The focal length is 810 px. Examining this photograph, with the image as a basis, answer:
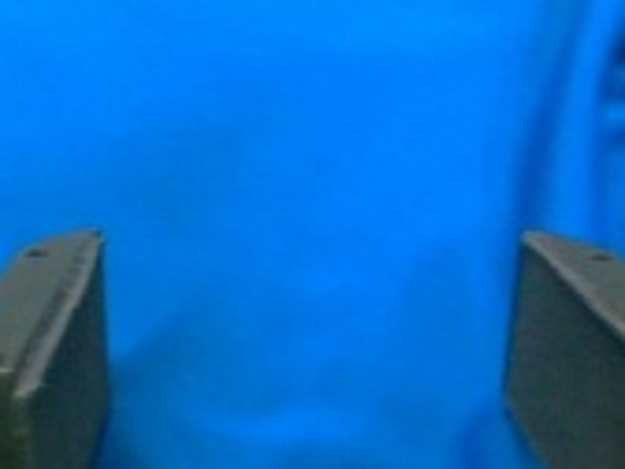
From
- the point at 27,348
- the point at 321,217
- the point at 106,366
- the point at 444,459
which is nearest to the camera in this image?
the point at 27,348

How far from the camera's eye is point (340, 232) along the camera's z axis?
13.5cm

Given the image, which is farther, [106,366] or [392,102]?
[392,102]

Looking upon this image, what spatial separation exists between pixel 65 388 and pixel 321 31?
0.101 meters

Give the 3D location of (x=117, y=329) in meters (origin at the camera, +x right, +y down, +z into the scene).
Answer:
(-0.030, 0.015, 0.122)

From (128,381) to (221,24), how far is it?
0.249 ft

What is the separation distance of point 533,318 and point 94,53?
0.097 metres

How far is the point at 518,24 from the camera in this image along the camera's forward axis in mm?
166

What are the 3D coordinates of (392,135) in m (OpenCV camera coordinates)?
(0.014, -0.018, 0.147)

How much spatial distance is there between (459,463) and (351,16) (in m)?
0.089

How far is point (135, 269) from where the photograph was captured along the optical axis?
12.8 centimetres

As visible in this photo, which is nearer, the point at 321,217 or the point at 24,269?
the point at 24,269

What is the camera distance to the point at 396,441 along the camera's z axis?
117mm

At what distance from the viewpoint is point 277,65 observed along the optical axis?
0.501ft

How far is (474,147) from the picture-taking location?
14.8cm

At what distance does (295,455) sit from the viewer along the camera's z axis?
0.114m

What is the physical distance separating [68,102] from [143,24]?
23 millimetres

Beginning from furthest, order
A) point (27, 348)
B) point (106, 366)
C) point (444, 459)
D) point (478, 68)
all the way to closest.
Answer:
1. point (478, 68)
2. point (444, 459)
3. point (106, 366)
4. point (27, 348)

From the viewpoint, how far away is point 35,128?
5.52 inches

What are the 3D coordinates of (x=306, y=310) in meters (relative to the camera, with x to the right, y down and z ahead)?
(-0.001, 0.012, 0.127)

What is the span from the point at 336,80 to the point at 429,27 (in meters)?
0.024

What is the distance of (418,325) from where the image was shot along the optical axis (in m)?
0.127
